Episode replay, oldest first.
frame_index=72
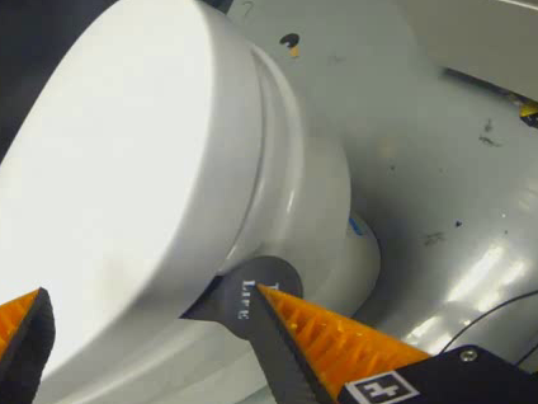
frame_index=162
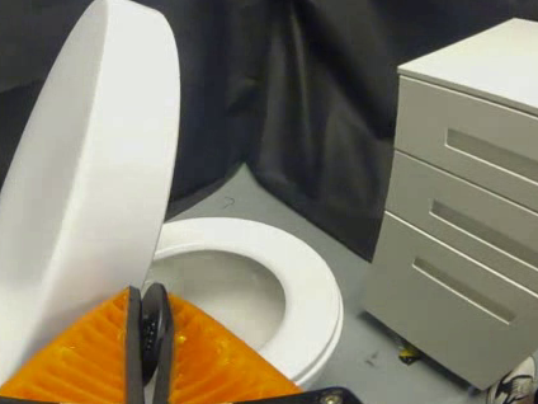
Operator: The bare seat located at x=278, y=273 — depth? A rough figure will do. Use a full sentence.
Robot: By my estimate, the bare seat located at x=278, y=273 is 0.48 m from the camera.
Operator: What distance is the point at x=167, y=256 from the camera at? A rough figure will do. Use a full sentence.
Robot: Along the camera's viewing axis, the point at x=167, y=256 is 0.52 m out.
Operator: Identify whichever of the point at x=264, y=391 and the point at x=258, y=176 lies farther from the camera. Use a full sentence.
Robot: Checking the point at x=264, y=391 against the point at x=258, y=176, the farther from the camera turns out to be the point at x=258, y=176.
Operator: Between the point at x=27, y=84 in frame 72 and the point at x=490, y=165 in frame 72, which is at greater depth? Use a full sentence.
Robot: Ranking the point at x=27, y=84 in frame 72 and the point at x=490, y=165 in frame 72 by depth, the farther comes out as the point at x=27, y=84 in frame 72.
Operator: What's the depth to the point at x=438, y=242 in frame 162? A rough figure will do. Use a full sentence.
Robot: The point at x=438, y=242 in frame 162 sits 0.61 m from the camera.
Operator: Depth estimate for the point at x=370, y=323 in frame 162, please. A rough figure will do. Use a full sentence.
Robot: The point at x=370, y=323 in frame 162 has a depth from the camera of 0.96 m.
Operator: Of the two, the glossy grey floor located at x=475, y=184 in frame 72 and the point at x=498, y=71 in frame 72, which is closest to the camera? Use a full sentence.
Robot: Between the point at x=498, y=71 in frame 72 and the glossy grey floor located at x=475, y=184 in frame 72, the nearer to the camera turns out to be the point at x=498, y=71 in frame 72.
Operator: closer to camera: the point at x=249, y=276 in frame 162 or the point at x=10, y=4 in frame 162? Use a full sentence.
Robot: Comparing the point at x=249, y=276 in frame 162 with the point at x=10, y=4 in frame 162, the nearer to the camera is the point at x=249, y=276 in frame 162.
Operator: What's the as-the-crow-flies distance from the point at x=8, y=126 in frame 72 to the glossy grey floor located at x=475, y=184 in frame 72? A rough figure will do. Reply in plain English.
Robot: Straight-line distance, the point at x=8, y=126 in frame 72 to the glossy grey floor located at x=475, y=184 in frame 72: 1.15 m.
